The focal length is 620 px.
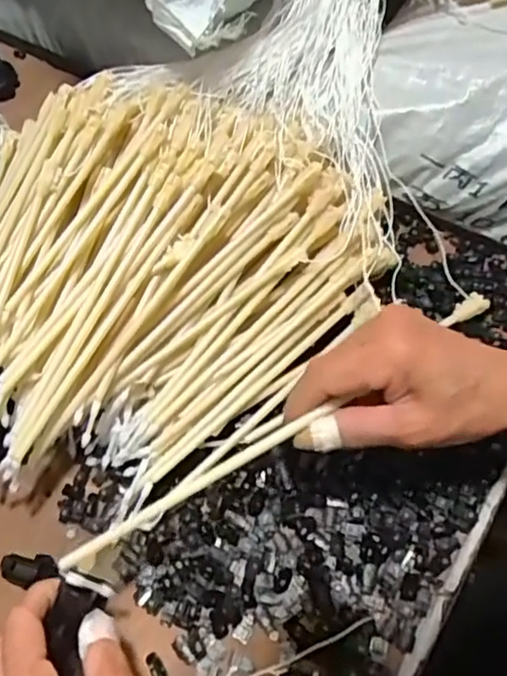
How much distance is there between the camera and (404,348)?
0.32m

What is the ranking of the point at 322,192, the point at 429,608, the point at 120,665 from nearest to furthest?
the point at 120,665
the point at 429,608
the point at 322,192

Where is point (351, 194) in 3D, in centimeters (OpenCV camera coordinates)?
(7.4, -10.9, 46.8)

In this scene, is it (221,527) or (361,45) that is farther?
(361,45)

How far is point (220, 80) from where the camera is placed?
1.617ft

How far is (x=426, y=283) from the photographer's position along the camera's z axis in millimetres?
488

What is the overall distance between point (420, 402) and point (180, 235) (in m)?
0.18

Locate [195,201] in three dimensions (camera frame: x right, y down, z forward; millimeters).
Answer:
(-38, -91, 406)

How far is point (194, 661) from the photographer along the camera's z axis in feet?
1.25

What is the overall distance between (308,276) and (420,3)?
319mm

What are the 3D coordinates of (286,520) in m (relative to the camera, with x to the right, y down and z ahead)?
(0.020, 0.116, 0.417)

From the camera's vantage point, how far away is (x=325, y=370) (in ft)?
1.08

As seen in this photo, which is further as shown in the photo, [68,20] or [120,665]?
[68,20]

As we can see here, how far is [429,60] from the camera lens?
1.679 ft

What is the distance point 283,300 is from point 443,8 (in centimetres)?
32.2

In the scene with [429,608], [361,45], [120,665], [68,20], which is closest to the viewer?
[120,665]

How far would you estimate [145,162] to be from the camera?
417 mm

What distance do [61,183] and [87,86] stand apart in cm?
9.7

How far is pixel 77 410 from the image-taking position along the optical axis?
387 millimetres

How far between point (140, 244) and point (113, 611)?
0.23 meters

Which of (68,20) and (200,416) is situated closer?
(200,416)

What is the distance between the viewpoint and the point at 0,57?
65.0cm

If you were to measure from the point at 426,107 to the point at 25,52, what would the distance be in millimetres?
448
